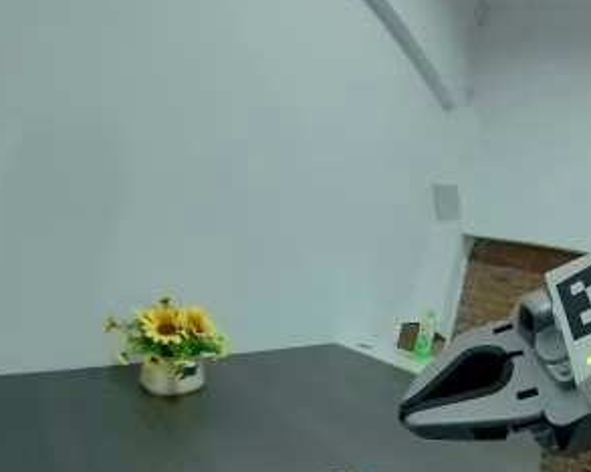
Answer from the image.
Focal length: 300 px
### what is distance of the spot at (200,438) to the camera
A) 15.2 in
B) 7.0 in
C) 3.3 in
A

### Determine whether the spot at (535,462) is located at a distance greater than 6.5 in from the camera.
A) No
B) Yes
B

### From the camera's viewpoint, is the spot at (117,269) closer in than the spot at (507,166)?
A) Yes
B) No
A

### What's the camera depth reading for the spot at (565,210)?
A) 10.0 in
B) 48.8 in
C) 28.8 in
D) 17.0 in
B

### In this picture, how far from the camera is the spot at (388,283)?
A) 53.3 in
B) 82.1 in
A

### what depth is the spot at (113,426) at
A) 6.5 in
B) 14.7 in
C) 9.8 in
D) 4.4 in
B

